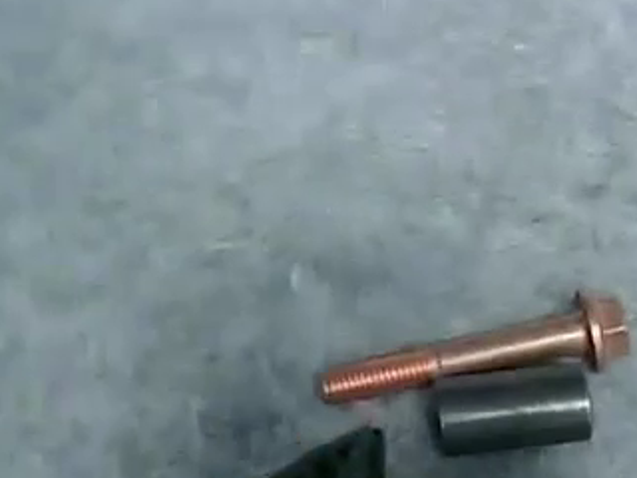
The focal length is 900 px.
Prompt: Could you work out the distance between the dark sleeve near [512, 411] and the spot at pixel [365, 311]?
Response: about 51 millimetres

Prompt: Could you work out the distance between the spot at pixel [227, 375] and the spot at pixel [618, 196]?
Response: about 113 millimetres

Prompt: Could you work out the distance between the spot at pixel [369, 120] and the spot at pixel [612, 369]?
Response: about 107 millimetres

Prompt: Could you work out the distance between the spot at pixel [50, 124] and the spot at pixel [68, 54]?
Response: about 32 millimetres

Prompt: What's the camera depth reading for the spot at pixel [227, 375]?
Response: about 220 millimetres

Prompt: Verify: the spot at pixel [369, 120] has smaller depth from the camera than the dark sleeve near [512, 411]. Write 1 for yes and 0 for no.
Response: 0

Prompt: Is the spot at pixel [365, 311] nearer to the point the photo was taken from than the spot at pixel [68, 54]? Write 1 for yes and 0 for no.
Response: 1

